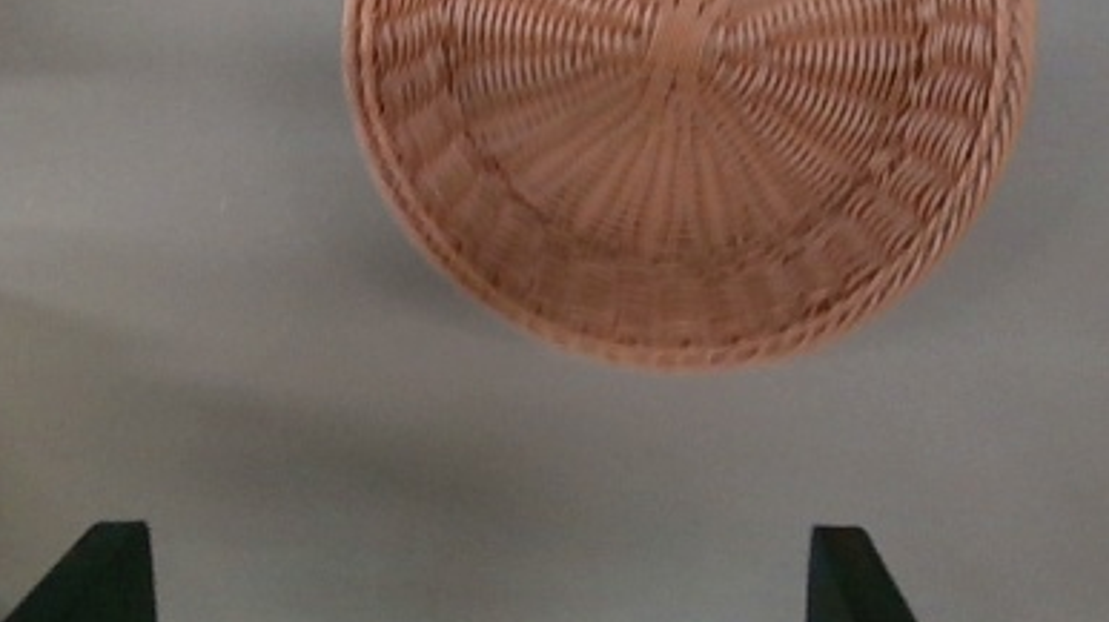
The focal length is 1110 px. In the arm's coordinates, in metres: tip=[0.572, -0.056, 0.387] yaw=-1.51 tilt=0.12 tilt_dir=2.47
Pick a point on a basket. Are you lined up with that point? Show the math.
Basket: at (689, 35)
Where the gripper would land: (608, 94)
Gap right in the image ≈ 0.037 m
Gap up in the image ≈ 0.028 m
Image right, in the arm's axes = (cos(yaw), sin(yaw)) = (cos(-1.51), sin(-1.51)) = (0.061, -0.998)
Image up, in the arm's axes = (-sin(yaw), cos(yaw)) = (0.998, 0.061)
Move = gap right · image right + gap up · image up = 0.037 · (0.061, -0.998) + 0.028 · (0.998, 0.061) = (0.030, -0.035) m
Target = tip + move = (0.572, -0.056) + (0.030, -0.035) = (0.602, -0.091) m
Length of the move = √(0.030² + (-0.035)²) = 0.046 m
Lined up (within 0.02 m)? 0.046 ≥ 0.02, so no
